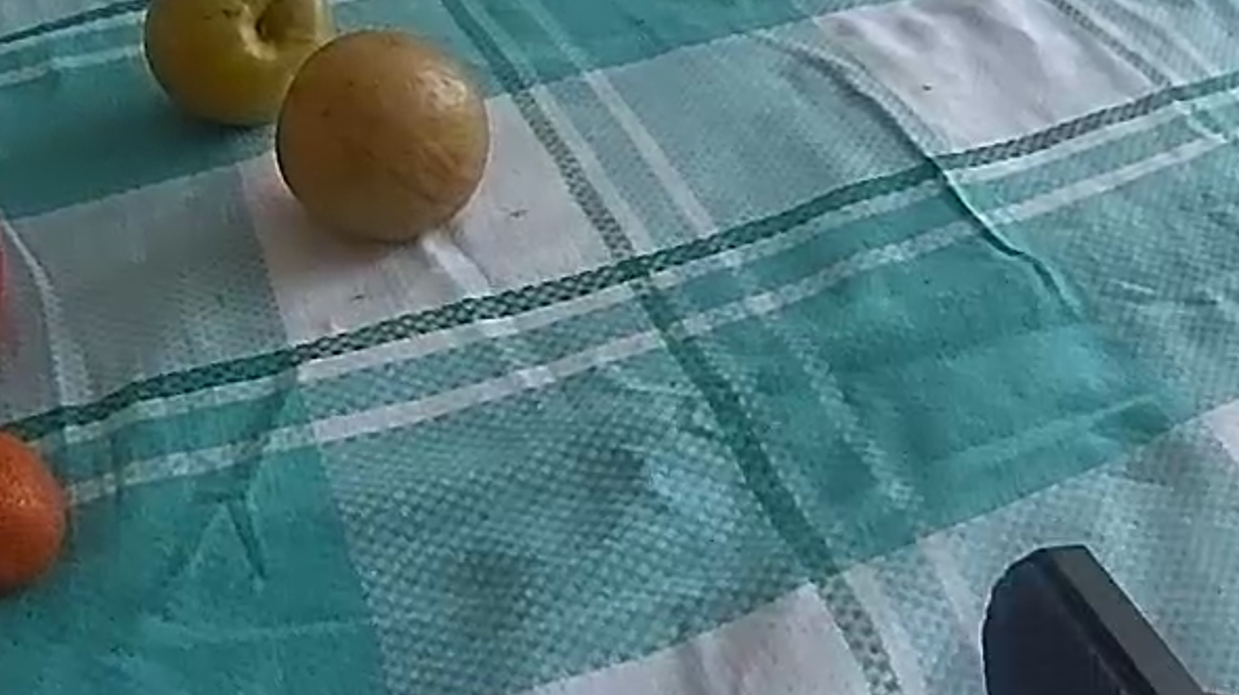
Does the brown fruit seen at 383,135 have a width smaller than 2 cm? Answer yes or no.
no
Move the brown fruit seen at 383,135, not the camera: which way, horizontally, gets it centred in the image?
right
